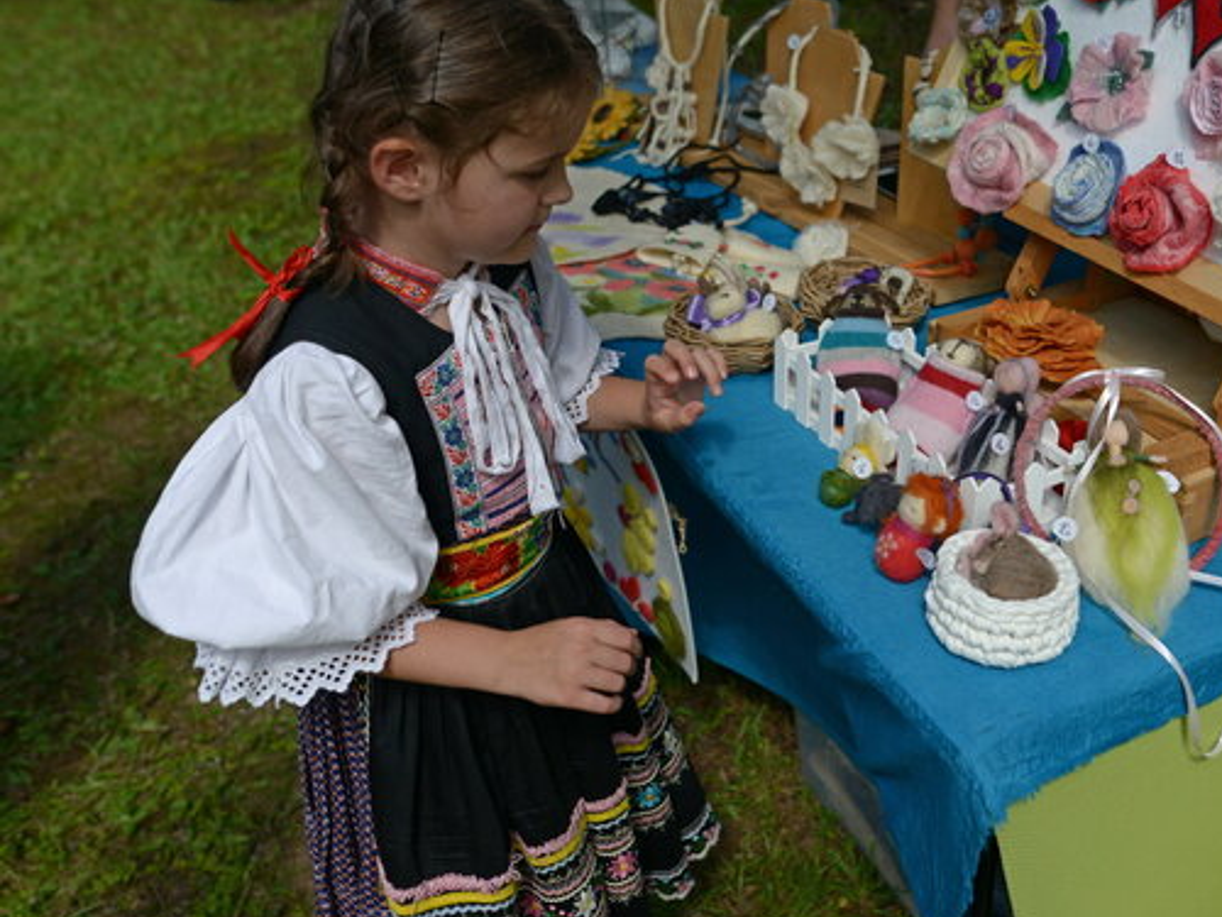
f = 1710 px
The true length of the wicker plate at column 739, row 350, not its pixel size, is 12.4 centimetres.
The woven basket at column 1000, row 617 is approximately 10.2 centimetres in width.
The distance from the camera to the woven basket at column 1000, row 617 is 116.4 centimetres.
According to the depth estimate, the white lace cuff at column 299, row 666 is 117.6 centimetres from the camera.
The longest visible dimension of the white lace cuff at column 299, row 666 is 16.9 centimetres.
